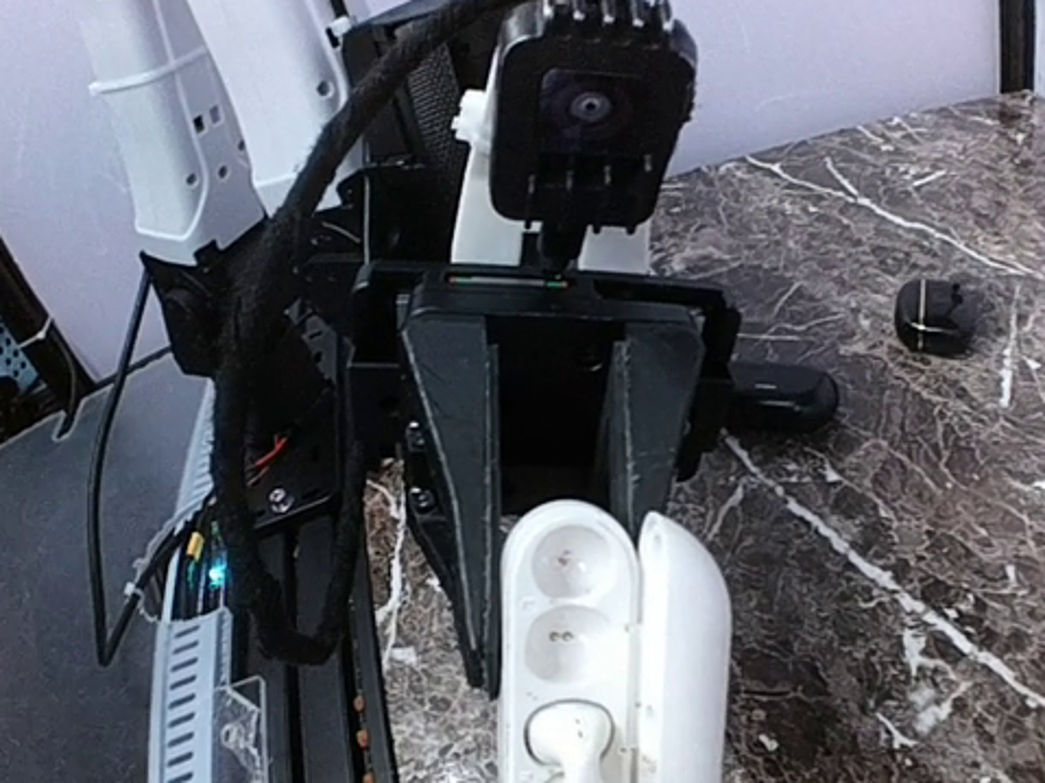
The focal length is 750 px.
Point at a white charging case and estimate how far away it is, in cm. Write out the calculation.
Pixel: (616, 631)
Edge pixels: (502, 687), (725, 691)
Apparent size = sqrt((725 - 502)**2 + (691 - 687)**2) = 223 px
Physical size ~ 3.9 cm
Distance from the camera = focal length * physical size / apparent size = 750 * 3.9 / 223 = 13.1 cm
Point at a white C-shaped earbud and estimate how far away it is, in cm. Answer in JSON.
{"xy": [568, 731], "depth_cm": 12.7}
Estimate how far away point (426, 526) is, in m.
0.183
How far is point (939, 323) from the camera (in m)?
0.363
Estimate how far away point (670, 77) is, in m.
0.120
